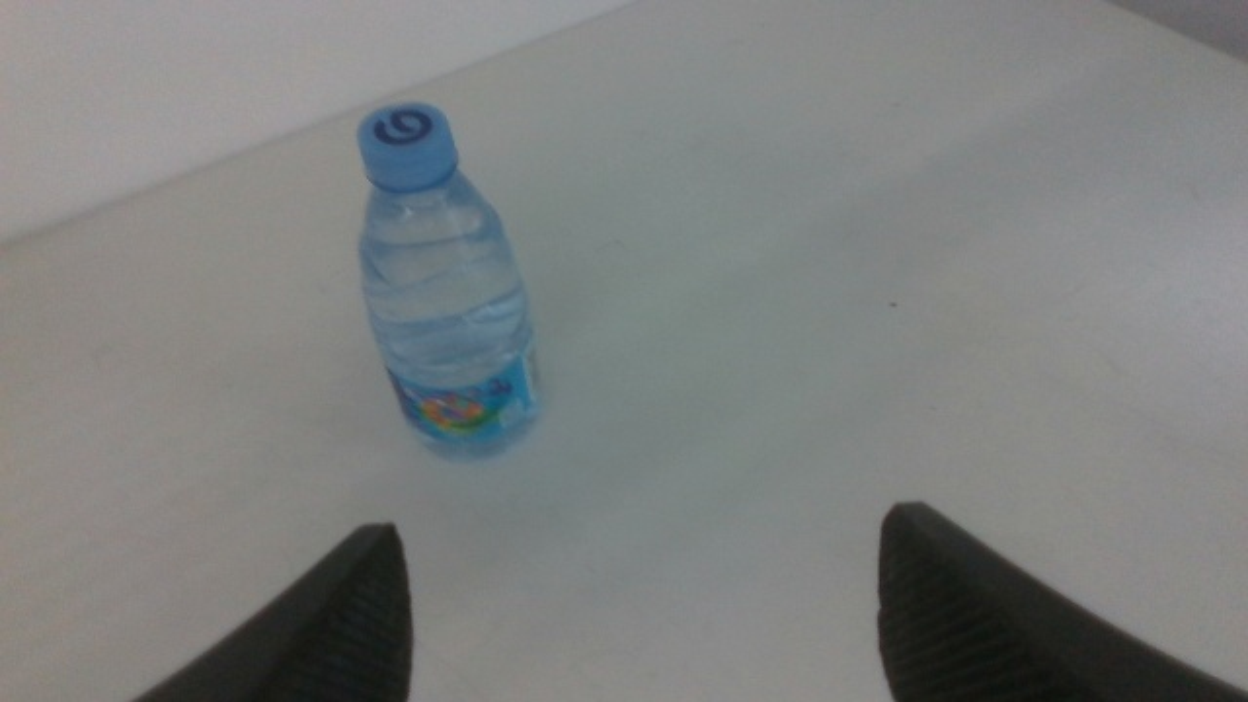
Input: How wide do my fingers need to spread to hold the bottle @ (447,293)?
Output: roughly 60 mm
